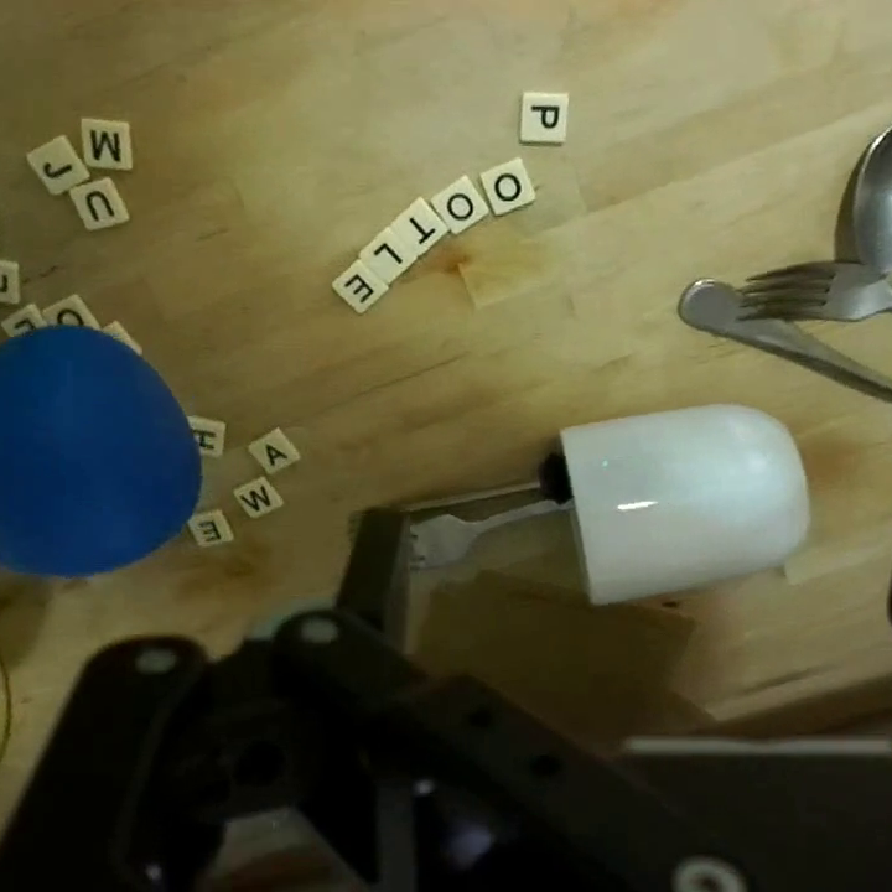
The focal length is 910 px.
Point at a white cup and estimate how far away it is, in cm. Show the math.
Position in the image: (693, 509)
Edges: (574, 518), (804, 477)
Apparent size = sqrt((804 - 574)^2 + (518 - 477)^2) = 234 px
Actual size ≈ 9.8 cm
Distance from the camera = focal length * actual size / apparent size = 910 * 9.8 / 234 = 38.1 cm
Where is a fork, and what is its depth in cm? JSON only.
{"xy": [841, 292], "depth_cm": 40.3}
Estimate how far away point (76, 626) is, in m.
0.499
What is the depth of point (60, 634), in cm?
50.3
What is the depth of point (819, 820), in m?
0.086
